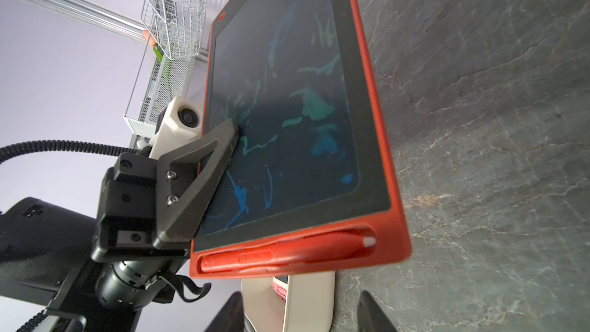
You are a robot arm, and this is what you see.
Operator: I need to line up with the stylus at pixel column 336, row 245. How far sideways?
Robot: It comes to 1.2 cm right.
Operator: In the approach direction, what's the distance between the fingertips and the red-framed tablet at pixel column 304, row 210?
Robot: Looks like 1.4 cm.
